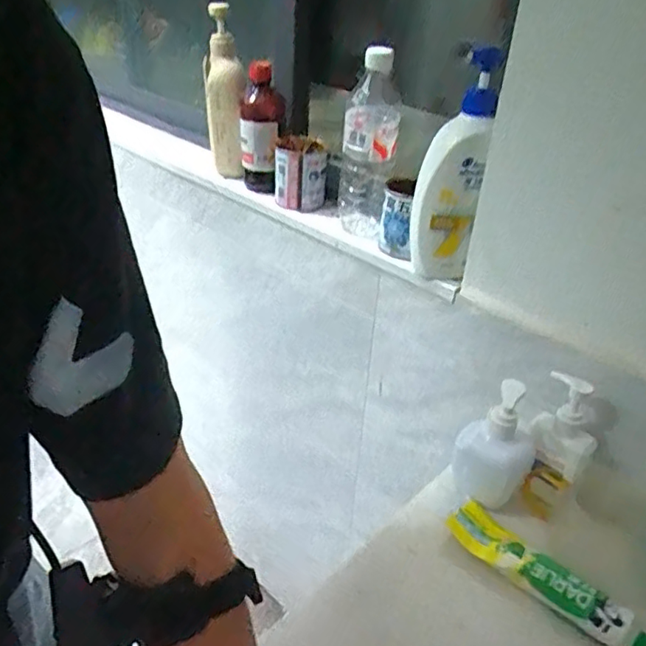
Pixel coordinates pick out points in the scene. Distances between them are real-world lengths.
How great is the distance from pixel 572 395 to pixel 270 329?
1.666 feet

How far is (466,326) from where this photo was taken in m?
0.661

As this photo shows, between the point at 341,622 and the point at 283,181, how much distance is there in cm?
56.3

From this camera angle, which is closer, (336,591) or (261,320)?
(336,591)

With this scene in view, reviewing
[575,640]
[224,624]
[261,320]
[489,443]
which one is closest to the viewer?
[224,624]

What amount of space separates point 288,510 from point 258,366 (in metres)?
0.264

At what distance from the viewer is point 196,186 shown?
36.99 inches

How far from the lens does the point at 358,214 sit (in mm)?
784

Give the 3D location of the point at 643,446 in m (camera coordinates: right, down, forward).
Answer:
(0.311, 0.120, 0.563)

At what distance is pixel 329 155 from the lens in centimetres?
78.9

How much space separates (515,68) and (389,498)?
0.624 m

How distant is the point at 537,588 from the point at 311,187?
56.9cm

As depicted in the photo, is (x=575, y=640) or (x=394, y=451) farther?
(x=394, y=451)

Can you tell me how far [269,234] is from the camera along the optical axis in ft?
2.860

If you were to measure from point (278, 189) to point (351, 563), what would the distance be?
51.7cm

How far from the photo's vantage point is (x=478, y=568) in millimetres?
545

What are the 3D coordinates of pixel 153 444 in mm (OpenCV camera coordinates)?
(-97, 69, 331)

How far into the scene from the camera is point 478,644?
499mm

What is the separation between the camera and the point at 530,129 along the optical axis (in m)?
0.747

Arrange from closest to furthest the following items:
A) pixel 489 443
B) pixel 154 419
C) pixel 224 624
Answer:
pixel 154 419 < pixel 224 624 < pixel 489 443

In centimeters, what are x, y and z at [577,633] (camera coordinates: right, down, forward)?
(21.9, 26.7, 49.9)

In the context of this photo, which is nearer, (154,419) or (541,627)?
(154,419)

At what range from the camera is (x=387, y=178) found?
2.398 ft
